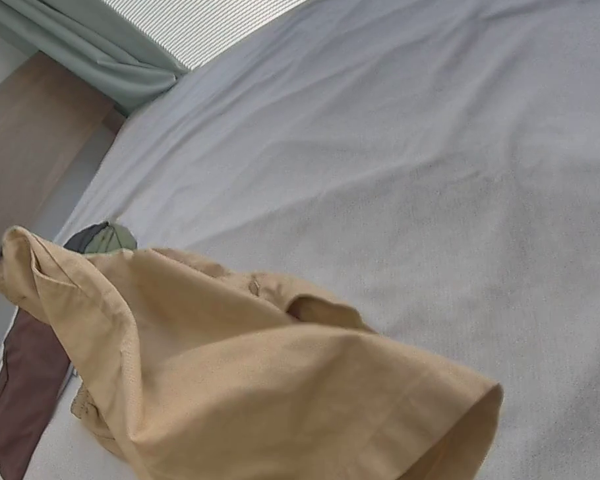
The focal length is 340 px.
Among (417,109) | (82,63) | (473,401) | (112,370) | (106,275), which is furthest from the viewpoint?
(82,63)

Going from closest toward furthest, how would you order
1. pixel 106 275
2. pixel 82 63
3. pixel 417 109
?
pixel 106 275 < pixel 417 109 < pixel 82 63

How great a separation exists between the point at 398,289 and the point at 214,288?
0.129m

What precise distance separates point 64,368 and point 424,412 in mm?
491

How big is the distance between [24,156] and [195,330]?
114.3 centimetres

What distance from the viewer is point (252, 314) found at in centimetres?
21.3

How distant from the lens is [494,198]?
0.838 feet

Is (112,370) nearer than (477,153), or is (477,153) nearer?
(112,370)

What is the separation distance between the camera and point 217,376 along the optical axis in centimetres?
15.8

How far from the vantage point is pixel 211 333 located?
0.739 feet

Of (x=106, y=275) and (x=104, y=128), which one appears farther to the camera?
(x=104, y=128)

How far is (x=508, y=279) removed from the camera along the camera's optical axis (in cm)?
21.2

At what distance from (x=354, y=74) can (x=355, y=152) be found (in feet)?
0.619

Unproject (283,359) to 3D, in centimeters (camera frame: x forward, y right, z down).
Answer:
(14.8, -0.6, 5.2)

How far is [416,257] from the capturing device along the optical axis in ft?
0.842

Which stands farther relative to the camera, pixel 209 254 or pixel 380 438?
pixel 209 254

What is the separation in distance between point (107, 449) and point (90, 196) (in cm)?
85.6

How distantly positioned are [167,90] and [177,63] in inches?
4.30

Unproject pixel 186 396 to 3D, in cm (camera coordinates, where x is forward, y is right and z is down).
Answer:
(15.3, -5.5, 7.8)

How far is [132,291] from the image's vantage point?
263 millimetres

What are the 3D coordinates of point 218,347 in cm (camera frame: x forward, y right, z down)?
(18.3, -4.5, 6.0)

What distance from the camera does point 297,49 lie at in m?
0.713

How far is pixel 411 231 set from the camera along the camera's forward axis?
27.3cm
